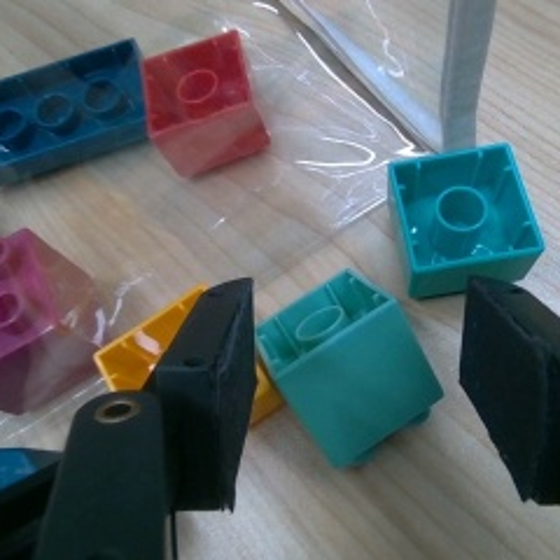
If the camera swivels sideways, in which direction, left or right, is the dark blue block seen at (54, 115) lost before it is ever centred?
Right.
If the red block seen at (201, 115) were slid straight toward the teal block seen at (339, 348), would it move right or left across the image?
Right.
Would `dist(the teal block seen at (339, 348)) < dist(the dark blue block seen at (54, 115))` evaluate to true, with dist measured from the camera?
Yes.
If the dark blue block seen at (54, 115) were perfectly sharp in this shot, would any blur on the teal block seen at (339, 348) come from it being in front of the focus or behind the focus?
In front of the focus.
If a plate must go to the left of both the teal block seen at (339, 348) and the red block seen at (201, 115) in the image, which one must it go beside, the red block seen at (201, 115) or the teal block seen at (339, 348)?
The red block.
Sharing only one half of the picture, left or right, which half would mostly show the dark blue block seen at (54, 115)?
Left.
